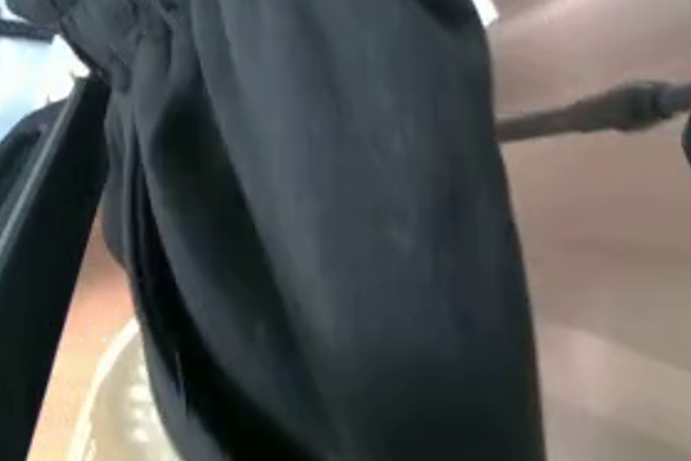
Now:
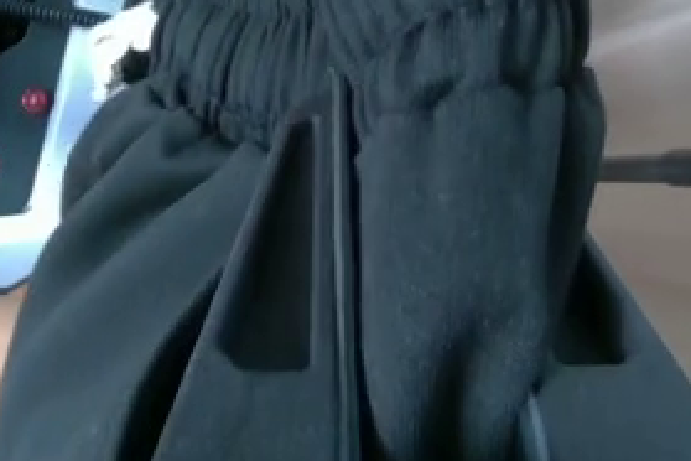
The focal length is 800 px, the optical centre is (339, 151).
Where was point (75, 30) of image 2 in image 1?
[2, 41]
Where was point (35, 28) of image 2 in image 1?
out of view
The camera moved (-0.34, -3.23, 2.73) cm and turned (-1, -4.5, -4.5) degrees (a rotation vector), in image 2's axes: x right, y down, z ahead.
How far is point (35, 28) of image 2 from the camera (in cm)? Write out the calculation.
Match in image 1: out of view, so can't triangulate
Depth ≈ 99.0 cm
